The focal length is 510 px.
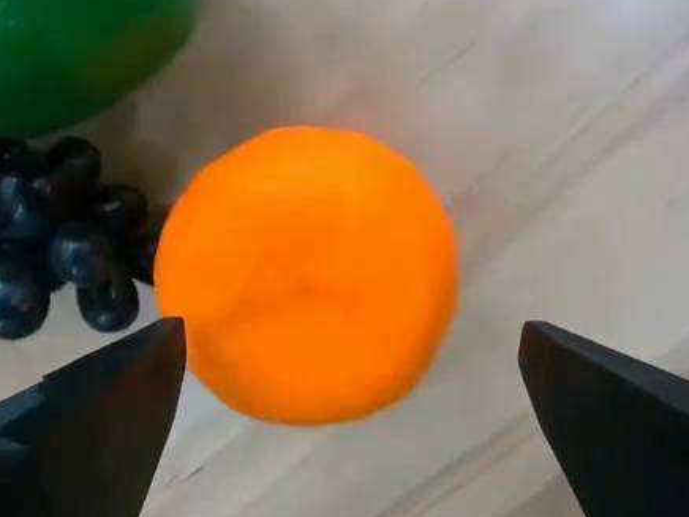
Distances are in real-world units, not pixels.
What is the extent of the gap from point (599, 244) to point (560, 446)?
8.7 centimetres

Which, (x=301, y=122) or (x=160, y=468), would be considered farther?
(x=160, y=468)

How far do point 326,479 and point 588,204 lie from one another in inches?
5.44

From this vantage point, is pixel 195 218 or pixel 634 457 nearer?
pixel 634 457

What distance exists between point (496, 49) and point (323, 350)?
0.095m

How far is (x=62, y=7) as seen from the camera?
0.315 feet

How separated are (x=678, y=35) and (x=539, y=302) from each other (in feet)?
0.277

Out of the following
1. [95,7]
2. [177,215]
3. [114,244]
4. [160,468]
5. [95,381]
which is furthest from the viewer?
[160,468]

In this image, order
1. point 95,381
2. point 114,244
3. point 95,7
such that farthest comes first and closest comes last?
1. point 114,244
2. point 95,7
3. point 95,381

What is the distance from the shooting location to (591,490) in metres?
0.088

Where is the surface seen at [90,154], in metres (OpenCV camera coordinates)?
(-0.072, -0.030, 0.141)

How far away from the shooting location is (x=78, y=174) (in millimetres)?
136

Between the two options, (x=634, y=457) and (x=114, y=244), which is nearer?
(x=634, y=457)

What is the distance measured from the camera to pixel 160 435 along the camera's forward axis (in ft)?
0.299

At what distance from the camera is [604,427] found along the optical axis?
0.084 metres

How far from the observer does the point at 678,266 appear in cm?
16.5

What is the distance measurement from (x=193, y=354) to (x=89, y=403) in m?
0.057

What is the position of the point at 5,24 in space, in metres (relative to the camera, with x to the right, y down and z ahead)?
(-0.066, -0.045, 0.094)

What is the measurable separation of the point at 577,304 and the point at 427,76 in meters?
0.088

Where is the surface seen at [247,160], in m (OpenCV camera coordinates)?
(-0.022, -0.022, 0.112)

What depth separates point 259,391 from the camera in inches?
4.88

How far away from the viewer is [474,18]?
0.460ft

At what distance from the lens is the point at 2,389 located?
190 millimetres
